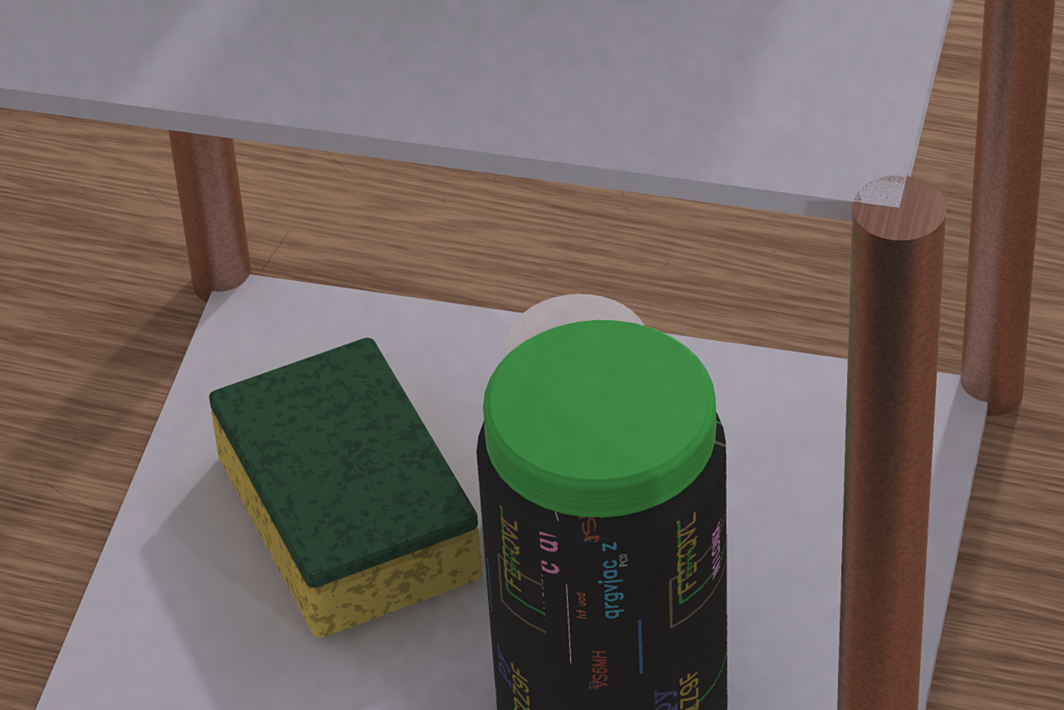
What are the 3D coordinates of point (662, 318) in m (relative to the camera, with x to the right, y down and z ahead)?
(0.044, -0.012, 1.196)

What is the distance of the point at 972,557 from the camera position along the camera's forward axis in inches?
44.02

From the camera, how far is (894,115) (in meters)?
0.803

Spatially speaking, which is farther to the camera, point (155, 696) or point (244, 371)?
point (244, 371)

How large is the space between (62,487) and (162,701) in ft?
0.335

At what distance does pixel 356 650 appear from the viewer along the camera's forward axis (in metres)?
1.095

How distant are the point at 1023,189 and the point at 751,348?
0.417 ft

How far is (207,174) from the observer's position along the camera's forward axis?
45.92 inches

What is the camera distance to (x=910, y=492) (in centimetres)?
83.7

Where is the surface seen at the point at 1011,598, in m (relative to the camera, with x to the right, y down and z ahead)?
(0.148, 0.075, 1.106)

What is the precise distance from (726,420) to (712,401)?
0.187 m

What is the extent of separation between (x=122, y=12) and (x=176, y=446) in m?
0.336

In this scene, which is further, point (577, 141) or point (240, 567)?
point (240, 567)

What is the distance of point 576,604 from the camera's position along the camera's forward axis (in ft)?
3.216

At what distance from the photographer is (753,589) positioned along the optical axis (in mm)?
1105

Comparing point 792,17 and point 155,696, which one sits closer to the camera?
point 792,17

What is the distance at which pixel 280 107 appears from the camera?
81.4 cm
